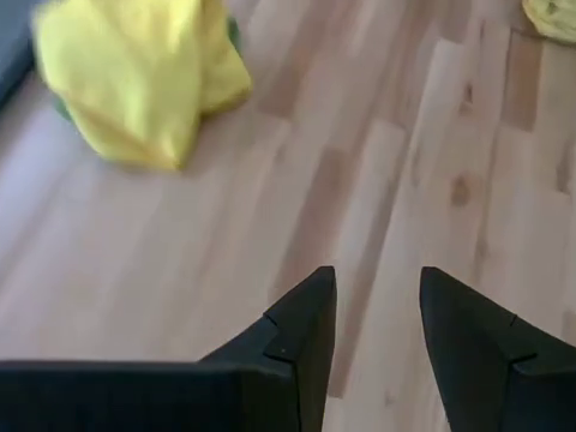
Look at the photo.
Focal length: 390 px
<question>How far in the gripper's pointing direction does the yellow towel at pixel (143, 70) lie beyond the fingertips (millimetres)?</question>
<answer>About 280 millimetres</answer>
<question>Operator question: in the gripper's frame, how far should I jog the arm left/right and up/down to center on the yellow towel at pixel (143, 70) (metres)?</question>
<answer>0.20 metres left / 0.06 metres up</answer>
